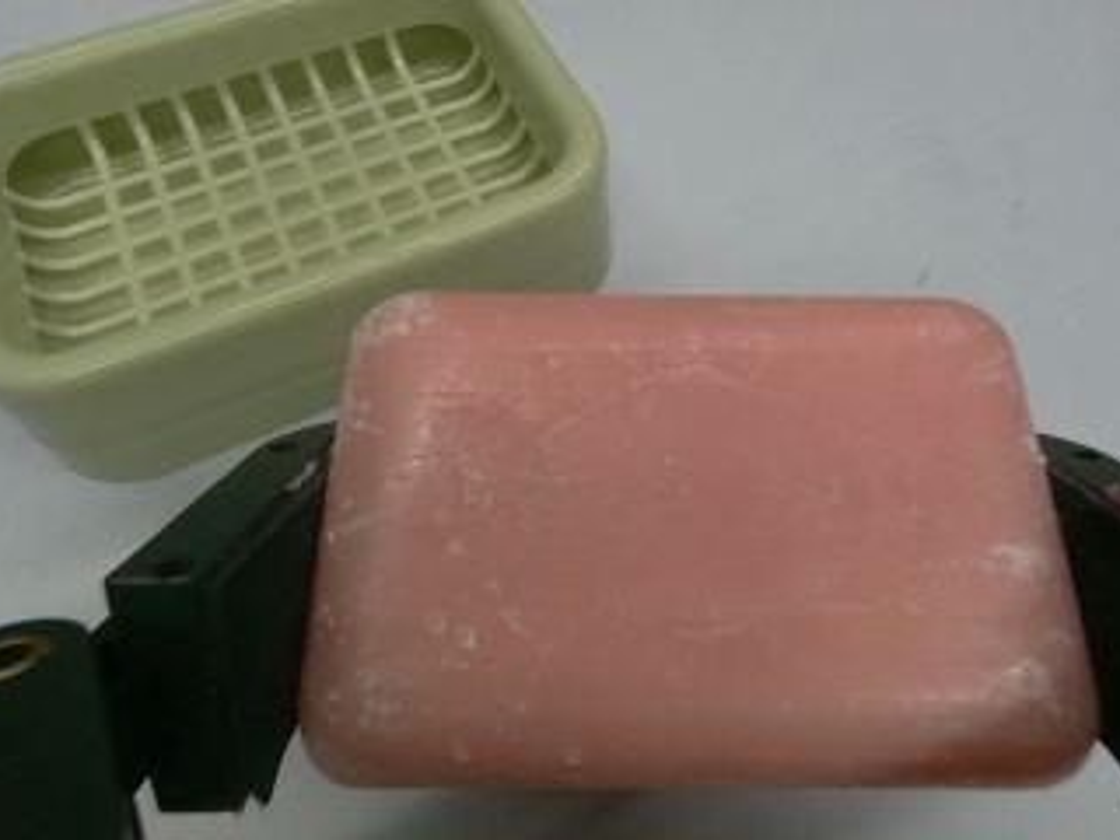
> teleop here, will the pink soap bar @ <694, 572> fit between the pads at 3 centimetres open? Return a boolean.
false
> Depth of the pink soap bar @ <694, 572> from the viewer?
6.9 centimetres
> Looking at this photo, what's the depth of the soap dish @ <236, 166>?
16.7 centimetres
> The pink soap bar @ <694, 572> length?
7.0 centimetres
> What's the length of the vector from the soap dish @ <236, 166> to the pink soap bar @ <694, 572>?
14.9 centimetres
